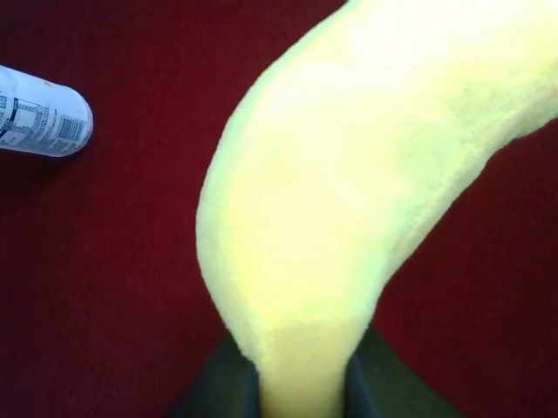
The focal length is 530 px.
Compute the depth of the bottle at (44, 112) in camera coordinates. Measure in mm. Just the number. 322
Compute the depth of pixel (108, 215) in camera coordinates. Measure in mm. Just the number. 372
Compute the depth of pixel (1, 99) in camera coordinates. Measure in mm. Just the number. 286
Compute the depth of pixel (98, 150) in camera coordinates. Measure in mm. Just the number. 373
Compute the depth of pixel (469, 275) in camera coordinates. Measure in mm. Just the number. 320
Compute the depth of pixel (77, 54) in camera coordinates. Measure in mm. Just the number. 375
